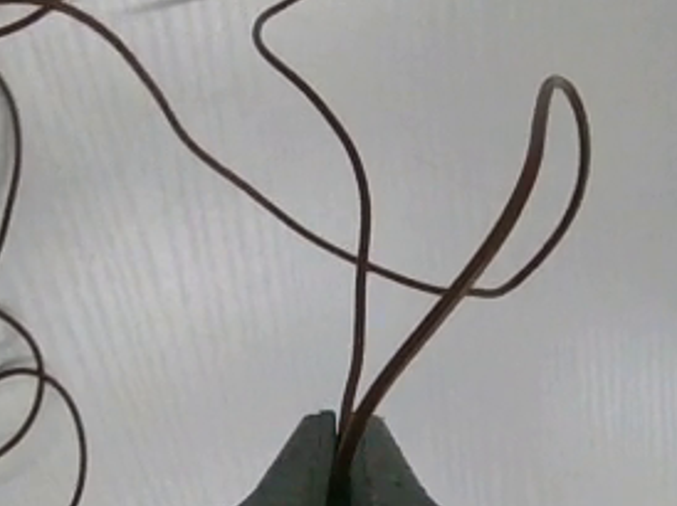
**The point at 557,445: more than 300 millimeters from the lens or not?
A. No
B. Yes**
B

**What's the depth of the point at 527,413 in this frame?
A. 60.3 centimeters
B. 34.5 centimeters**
B

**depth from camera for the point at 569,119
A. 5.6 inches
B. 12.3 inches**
B

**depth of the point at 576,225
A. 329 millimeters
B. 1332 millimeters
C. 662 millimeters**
A

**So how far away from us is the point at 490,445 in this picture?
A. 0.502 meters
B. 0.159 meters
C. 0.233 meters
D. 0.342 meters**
D

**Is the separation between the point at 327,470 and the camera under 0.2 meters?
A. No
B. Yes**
B

